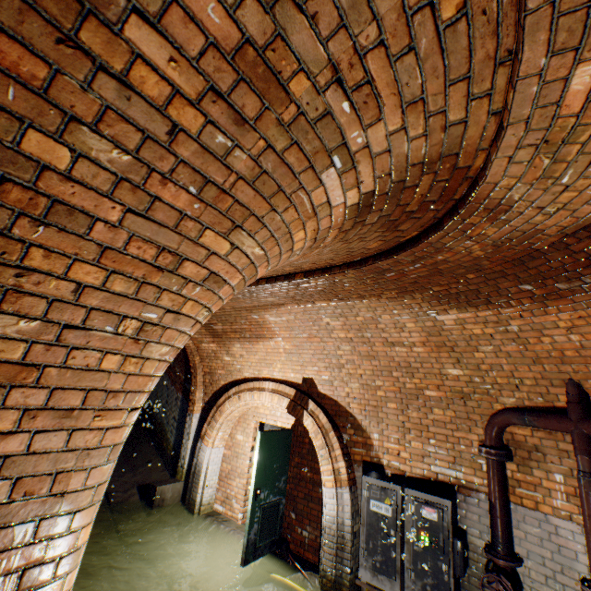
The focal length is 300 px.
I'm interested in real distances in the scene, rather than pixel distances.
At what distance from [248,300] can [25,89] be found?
13.6ft

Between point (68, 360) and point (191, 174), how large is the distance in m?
0.95

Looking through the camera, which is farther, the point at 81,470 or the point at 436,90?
the point at 81,470

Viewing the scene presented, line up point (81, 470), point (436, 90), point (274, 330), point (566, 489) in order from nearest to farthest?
point (436, 90) → point (81, 470) → point (566, 489) → point (274, 330)

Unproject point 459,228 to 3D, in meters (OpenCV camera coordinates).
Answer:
(1.23, -0.50, 2.21)

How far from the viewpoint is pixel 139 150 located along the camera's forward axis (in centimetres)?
108

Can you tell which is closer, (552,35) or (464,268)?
(552,35)

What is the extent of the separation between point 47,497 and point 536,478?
4.84 meters

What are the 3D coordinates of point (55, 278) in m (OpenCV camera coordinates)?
(-0.92, -0.07, 1.14)

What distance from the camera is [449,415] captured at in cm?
443

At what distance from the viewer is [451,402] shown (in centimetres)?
440

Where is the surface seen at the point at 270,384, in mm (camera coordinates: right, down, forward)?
(-558, 1957, 6488)

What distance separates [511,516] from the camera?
12.3 ft

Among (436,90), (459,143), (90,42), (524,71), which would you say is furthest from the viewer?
(459,143)

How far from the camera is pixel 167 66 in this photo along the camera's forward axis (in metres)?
0.96

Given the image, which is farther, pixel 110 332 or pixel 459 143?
pixel 459 143

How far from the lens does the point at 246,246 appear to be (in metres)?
1.62

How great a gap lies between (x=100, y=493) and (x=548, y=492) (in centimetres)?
465

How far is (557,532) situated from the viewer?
11.1 feet

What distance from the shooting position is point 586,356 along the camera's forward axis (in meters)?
3.07

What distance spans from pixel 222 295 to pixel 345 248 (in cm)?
139

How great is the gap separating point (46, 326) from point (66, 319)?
0.22ft

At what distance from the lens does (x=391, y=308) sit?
4266mm
